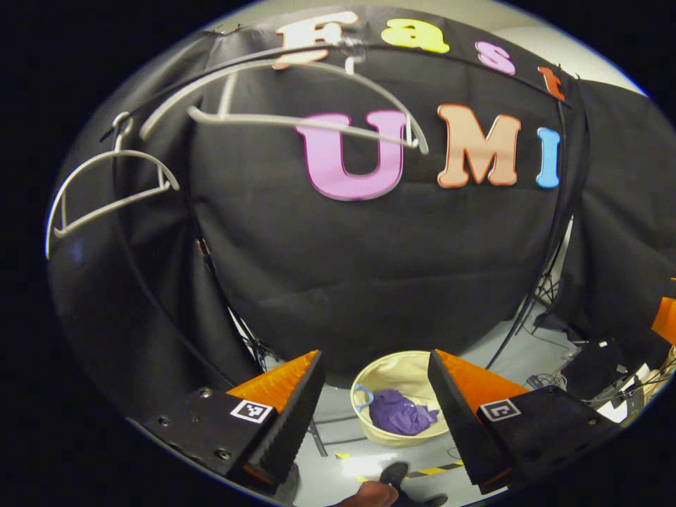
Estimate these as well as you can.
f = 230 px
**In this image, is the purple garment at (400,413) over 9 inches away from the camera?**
yes

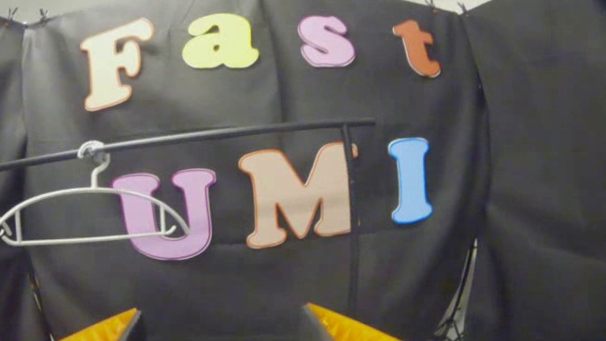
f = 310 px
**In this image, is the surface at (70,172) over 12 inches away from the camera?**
yes

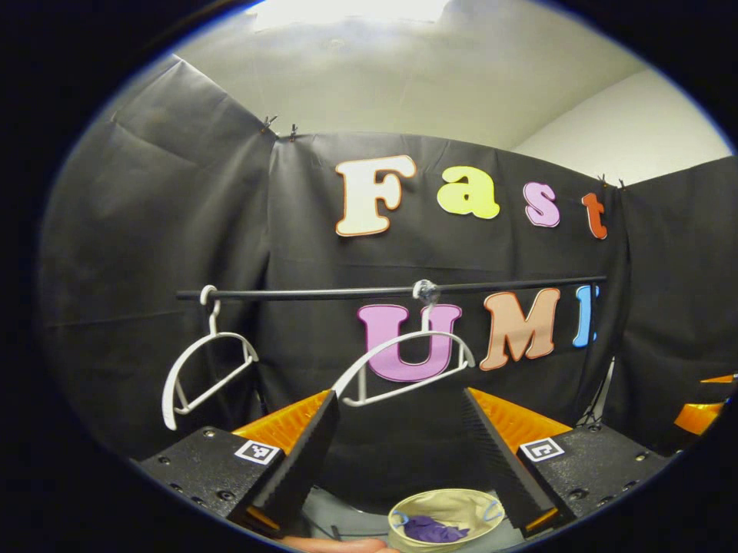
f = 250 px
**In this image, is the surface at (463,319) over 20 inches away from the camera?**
yes

